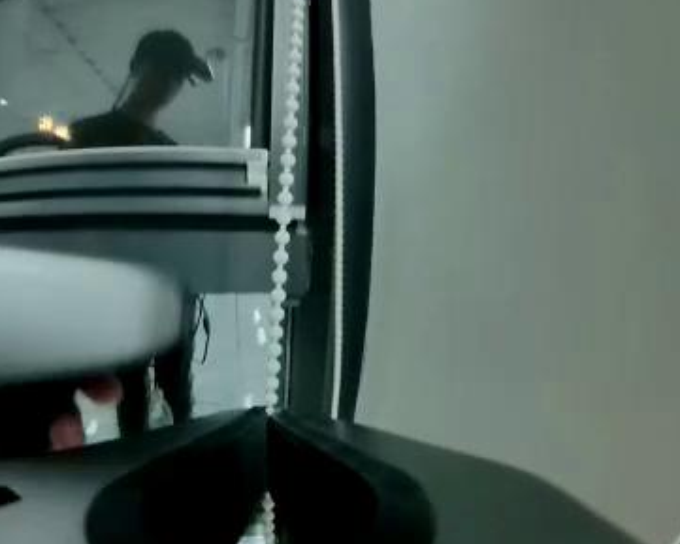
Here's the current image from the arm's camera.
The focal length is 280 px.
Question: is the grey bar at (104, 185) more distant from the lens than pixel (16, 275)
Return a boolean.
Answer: true

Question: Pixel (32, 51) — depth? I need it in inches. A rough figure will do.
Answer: roughly 5 in

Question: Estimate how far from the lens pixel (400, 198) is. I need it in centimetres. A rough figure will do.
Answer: roughly 20 cm

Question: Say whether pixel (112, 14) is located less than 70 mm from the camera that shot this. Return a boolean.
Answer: false

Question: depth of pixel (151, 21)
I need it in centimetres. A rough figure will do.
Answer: roughly 18 cm

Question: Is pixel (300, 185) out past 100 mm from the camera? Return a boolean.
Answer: true

